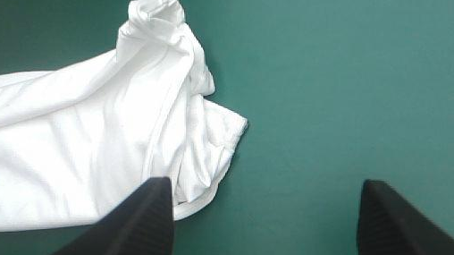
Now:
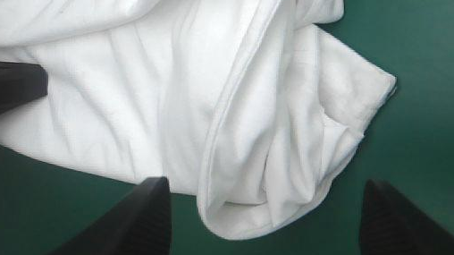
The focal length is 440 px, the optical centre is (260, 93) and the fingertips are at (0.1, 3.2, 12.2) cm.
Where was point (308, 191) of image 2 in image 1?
[207, 183]
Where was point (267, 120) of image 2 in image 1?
[181, 140]
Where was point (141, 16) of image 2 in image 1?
[84, 98]
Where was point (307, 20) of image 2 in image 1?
[197, 90]
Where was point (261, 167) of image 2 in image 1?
[177, 170]
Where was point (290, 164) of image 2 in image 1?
[194, 167]
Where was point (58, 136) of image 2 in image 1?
out of view
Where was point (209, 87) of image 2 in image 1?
[141, 129]
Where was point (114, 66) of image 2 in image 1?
[52, 139]
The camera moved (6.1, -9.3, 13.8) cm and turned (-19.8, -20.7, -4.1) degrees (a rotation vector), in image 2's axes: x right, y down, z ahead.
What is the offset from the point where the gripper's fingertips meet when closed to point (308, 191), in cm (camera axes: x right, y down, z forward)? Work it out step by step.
Match in image 1: (207, 183)
Lens distortion: small
Corrected for the turn = (207, 183) rotated by (19.8, 20.7, 4.1) degrees = (369, 30)
Parallax in y = 30 - 191 = -161 px
Pixels from centre = 30 - 93 = -63 px
Depth = (focal length * move down - pixels from centre * move ahead) / parallax = (440 * (-9.3) - (-63) * 13.8) / (-161) = (-4092 - (-869.4)) / (-161) = -3222.6 / (-161) = 20.0 cm
Right of the camera = (x - centre x) * depth / focal length = (308 - 260) * 20.0 / 440 = 2.2 cm
Down from the camera = (y - centre y) * depth / focal length = (191 - 93) * 20.0 / 440 = 4.5 cm
Offset = (right, down, depth) - fingertips = (2.2, 4.5, 20.0) - (0.1, 3.2, 12.2) = (2.1, 1.3, 7.8) cm
Between the fingers? no
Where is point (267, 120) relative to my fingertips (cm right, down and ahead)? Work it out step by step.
Match in image 1: (181, 140)
Lens distortion: small
Corrected for the turn = (181, 140) rotated by (19.8, 20.7, 4.1) degrees = (346, -16)
Parallax in y = -16 - 120 = -136 px
Pixels from centre = -16 - 93 = -109 px
Depth = (focal length * move down - pixels from centre * move ahead) / parallax = (440 * (-9.3) - (-109) * 13.8) / (-136) = (-4092 - (-1504.2)) / (-136) = -2587.8 / (-136) = 19.0 cm
Right of the camera = (x - centre x) * depth / focal length = (267 - 260) * 19.0 / 440 = 0.3 cm
Down from the camera = (y - centre y) * depth / focal length = (120 - 93) * 19.0 / 440 = 1.2 cm
Offset = (right, down, depth) - fingertips = (0.3, 1.2, 19.0) - (0.1, 3.2, 12.2) = (0.2, -2.0, 6.8) cm
Between the fingers? no
